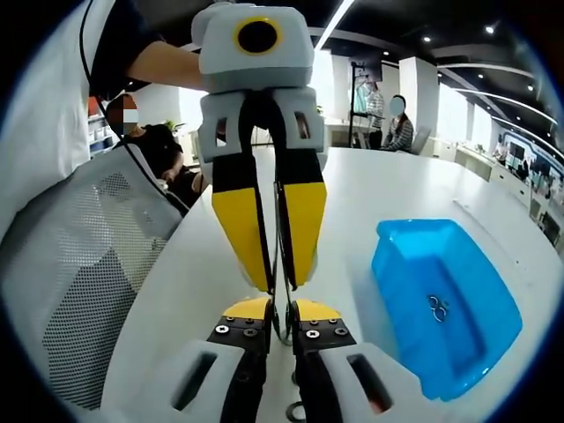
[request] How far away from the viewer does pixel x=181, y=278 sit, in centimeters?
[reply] 17.2 cm
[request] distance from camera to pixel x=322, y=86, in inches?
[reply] 126.7 in
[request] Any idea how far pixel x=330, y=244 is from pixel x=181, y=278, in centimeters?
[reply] 17.7 cm
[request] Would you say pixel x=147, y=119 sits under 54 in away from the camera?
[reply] no
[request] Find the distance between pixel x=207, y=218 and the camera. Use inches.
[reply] 10.8 in
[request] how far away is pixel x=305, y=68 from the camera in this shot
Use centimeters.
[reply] 9.5 cm
